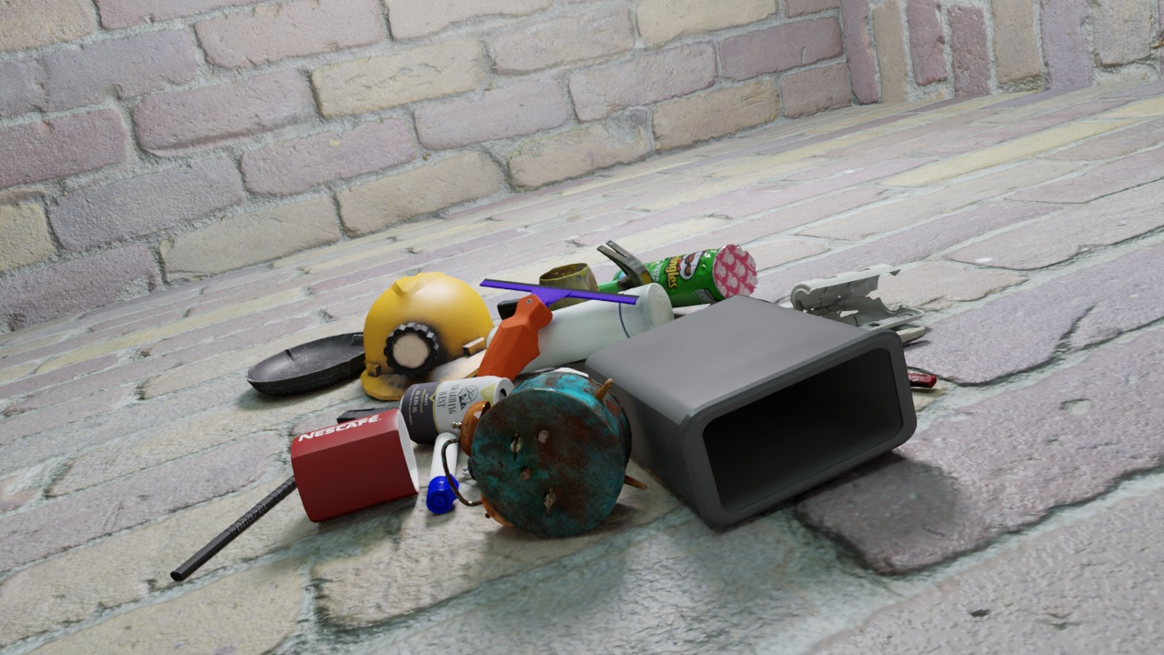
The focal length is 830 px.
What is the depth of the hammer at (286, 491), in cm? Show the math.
Edges: (170, 572), (372, 408)
Actual size across the view ≈ 26.9 cm
Size in pixels = √((372 - 170)² + (572 - 408)²) = 260 px
Depth = focal length · actual size / size in pixels = 830 · 26.9 / 260 = 85.9 cm
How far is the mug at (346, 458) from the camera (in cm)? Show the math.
Edges: (295, 482), (413, 448)
Actual size across the view ≈ 11.6 cm
Size in pixels = √((413 - 295)² + (482 - 448)²) = 123 px
Depth = focal length · actual size / size in pixels = 830 · 11.6 / 123 = 78.3 cm
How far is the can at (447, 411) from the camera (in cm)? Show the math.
Edges: (404, 421), (512, 382)
Actual size across the view ≈ 12.0 cm
Size in pixels = √((512 - 404)² + (421 - 382)²) = 115 px
Depth = focal length · actual size / size in pixels = 830 · 12.0 / 115 = 86.6 cm
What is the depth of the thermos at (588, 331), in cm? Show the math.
Edges: (478, 369), (674, 318)
Actual size across the view ≈ 24.0 cm
Size in pixels = √((674 - 478)² + (369 - 318)²) = 203 px
Depth = focal length · actual size / size in pixels = 830 · 24.0 / 203 = 98.1 cm
